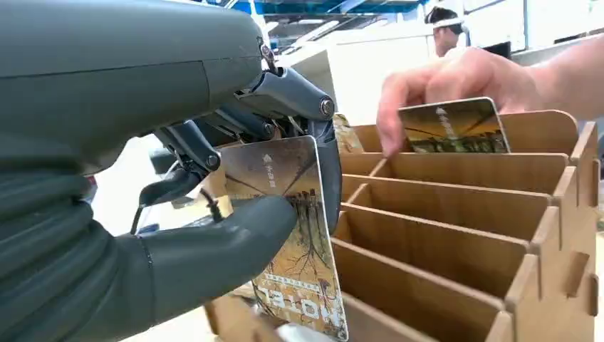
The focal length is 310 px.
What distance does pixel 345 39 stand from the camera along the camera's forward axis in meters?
0.42

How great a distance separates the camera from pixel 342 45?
16.54 inches

